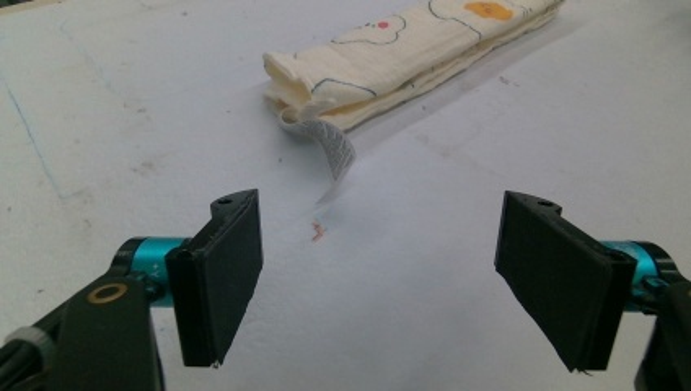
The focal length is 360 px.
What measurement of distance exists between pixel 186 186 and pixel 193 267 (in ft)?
0.45

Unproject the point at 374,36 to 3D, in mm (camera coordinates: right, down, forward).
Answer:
(20, -113, 250)

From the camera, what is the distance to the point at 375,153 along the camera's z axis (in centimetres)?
21.1

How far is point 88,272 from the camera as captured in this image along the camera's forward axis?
0.16m

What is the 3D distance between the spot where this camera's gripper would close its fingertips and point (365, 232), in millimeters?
63

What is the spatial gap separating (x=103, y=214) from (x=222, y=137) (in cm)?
7.6

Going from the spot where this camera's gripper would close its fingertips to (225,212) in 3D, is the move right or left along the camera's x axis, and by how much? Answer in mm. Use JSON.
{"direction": "left", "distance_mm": 39}

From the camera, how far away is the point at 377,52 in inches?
9.23

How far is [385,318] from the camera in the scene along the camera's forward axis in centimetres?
14.9

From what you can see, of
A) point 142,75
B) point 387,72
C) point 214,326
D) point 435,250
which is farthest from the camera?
point 142,75

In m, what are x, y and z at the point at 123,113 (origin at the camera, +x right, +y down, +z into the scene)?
(-0.146, -0.054, 0.230)

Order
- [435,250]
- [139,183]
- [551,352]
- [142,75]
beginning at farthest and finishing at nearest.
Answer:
[142,75]
[139,183]
[435,250]
[551,352]

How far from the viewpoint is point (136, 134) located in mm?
216

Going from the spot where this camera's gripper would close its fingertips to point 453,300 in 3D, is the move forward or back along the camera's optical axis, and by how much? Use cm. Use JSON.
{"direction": "forward", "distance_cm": 4.1}

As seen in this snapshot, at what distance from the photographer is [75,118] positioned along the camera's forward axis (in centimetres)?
22.5

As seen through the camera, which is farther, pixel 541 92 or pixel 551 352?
pixel 541 92

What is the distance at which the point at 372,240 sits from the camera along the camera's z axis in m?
0.17

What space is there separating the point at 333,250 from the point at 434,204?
60mm

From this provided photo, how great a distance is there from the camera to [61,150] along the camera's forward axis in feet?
0.68

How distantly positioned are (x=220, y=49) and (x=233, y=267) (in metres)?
0.25

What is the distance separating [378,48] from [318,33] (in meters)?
0.09

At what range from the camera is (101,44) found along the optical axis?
0.931 ft

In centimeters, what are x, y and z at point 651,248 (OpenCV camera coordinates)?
(6.6, 1.1, 7.6)

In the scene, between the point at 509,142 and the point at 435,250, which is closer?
the point at 435,250

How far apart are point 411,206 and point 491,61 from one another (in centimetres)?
17.1

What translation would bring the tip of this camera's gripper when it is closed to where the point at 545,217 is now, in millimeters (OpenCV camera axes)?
(38, -2, -30)
